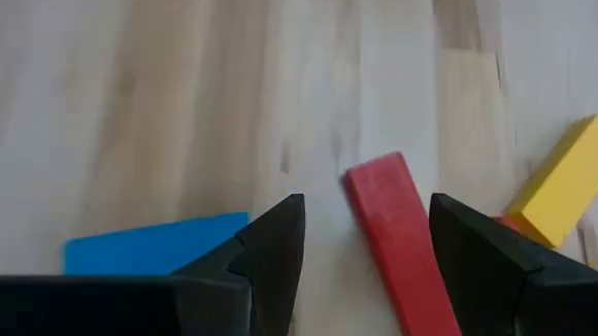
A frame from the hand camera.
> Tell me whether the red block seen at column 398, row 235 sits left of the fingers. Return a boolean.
false
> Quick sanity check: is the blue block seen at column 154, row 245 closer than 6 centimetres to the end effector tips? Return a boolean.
false
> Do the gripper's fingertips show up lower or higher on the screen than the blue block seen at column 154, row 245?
higher
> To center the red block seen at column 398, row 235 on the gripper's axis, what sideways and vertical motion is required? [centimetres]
2.0 centimetres to the right / 3.7 centimetres down
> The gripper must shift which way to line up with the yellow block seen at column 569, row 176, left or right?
right
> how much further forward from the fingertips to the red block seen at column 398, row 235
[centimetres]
about 3.8 centimetres
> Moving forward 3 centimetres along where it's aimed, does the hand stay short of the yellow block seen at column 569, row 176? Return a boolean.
true
